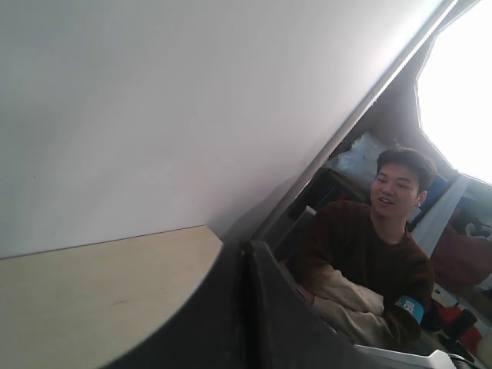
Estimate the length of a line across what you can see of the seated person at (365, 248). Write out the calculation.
True span ≈ 42.1 cm
Endpoints: (300, 248), (420, 248)
Span in pixels = 420 − 300 = 120 px
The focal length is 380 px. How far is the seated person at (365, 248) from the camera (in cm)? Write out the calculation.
Distance = focal length × true span ÷ span in pixels = 380 × 42.1 ÷ 120 = 133.3 cm
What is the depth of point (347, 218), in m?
1.380
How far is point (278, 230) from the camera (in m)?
1.544
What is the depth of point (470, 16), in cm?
140.8
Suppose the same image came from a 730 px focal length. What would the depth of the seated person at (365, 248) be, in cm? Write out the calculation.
Distance = focal length × true span ÷ span in pixels = 730 × 42.1 ÷ 120 = 256.1 cm
